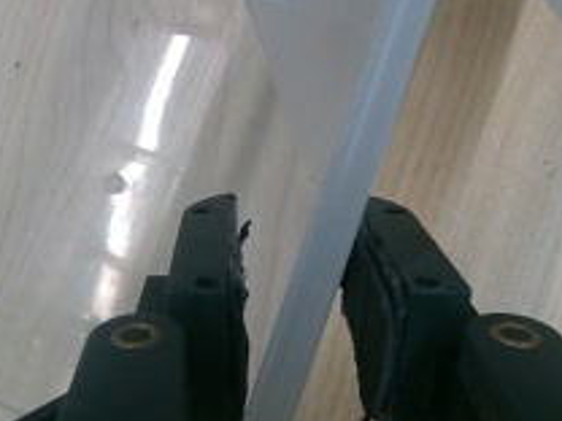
point-to-point distance the spot at pixel (x=82, y=149)–the box wall seen at (x=382, y=79) ... 11.8cm
the spot at pixel (x=228, y=176) distance from viewpoint ... 16.8cm
depth at the box wall seen at (x=382, y=79) ... 8.2cm
nearest to cam (the spot at pixel (x=420, y=233)|the spot at pixel (x=530, y=384)) ... the spot at pixel (x=530, y=384)
the spot at pixel (x=152, y=195) observed depth ... 17.0cm
